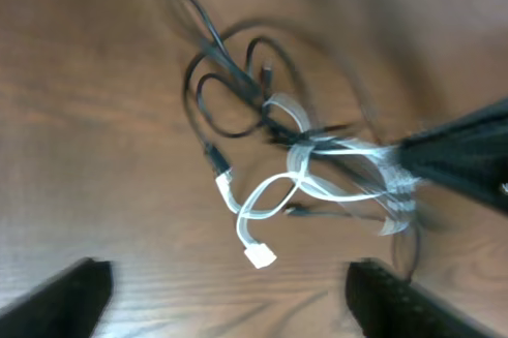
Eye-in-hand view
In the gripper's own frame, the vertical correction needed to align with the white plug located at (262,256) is 18.7 cm down.
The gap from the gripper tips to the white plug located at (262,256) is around 28.5 cm.
